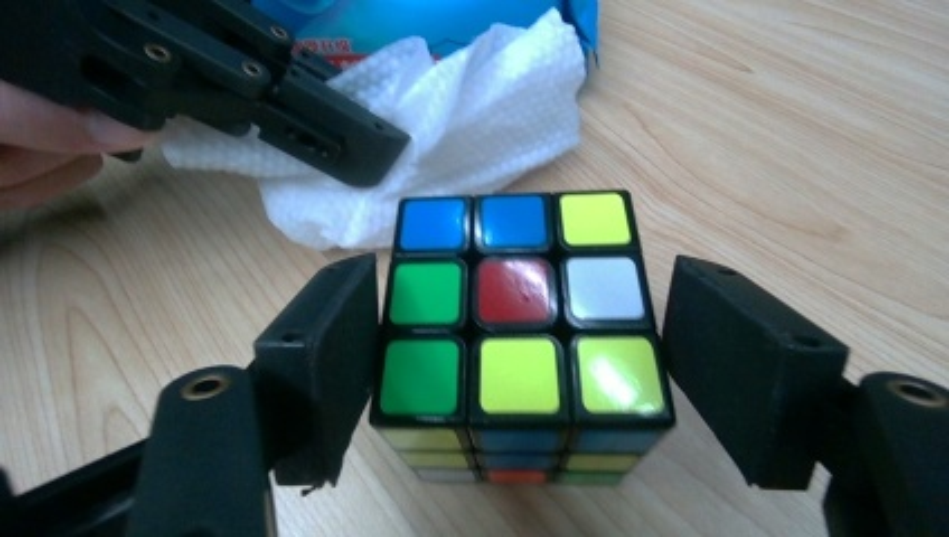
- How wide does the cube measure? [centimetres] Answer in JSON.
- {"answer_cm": 4.6}
